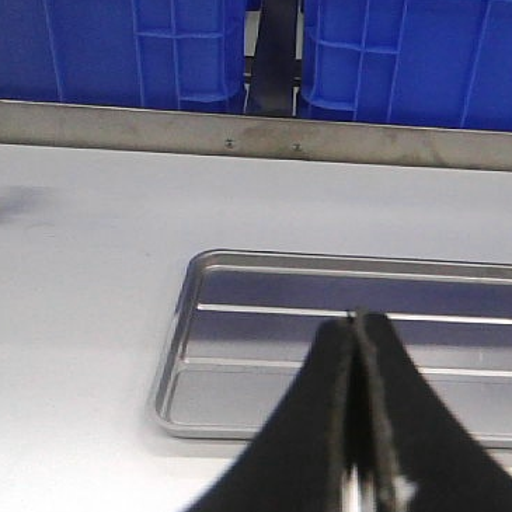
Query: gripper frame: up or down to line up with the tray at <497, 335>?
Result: down
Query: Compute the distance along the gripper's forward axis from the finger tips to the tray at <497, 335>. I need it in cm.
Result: 25.2 cm
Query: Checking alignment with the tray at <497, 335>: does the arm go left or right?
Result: right
